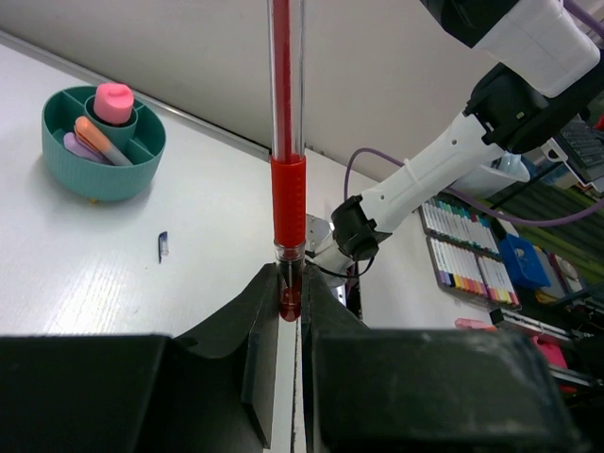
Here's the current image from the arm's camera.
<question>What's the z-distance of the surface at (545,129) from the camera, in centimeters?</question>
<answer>38.9cm</answer>
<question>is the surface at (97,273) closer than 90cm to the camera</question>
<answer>yes</answer>
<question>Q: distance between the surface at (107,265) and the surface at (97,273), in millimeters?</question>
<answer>16mm</answer>
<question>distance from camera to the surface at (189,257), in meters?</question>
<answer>0.552m</answer>
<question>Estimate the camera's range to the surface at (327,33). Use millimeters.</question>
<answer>662mm</answer>
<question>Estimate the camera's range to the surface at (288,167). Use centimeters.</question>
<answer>10.8cm</answer>
